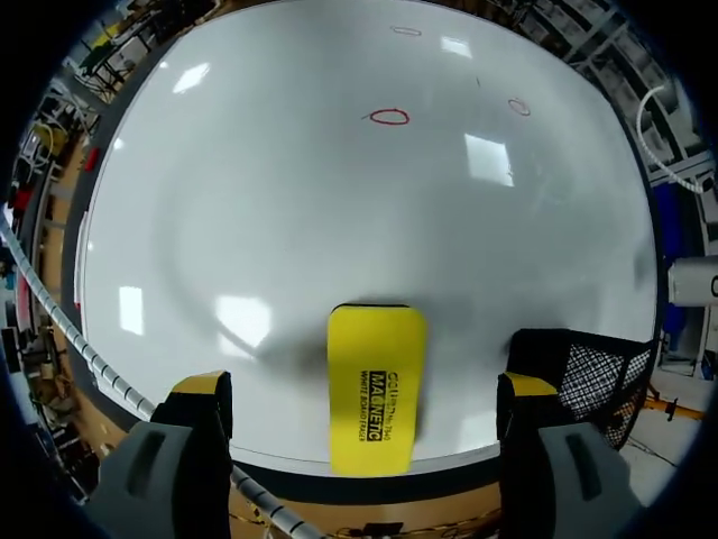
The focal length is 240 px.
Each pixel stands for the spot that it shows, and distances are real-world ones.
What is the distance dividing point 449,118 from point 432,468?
27.9 cm

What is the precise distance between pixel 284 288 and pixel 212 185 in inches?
3.75

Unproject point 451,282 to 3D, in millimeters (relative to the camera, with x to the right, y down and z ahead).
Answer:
(55, 5, 142)

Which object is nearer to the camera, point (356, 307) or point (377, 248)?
point (356, 307)

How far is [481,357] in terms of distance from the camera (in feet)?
0.464

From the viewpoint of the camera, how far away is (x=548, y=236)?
149 mm

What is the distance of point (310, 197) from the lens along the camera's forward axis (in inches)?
5.52

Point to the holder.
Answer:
[578,371]

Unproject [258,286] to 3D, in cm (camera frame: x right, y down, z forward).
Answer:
(-6.6, 0.7, 13.6)

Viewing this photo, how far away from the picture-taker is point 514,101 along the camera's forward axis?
156mm

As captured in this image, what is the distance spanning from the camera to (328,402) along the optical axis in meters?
0.135

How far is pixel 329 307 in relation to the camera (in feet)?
0.452

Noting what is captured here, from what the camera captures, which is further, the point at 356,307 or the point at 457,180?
the point at 457,180

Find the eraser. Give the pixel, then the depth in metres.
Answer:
(375,385), 0.111 metres

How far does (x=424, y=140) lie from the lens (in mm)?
147

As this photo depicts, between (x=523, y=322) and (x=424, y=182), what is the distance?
124 mm

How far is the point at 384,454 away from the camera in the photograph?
0.110 meters

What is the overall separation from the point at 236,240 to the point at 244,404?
0.370 ft
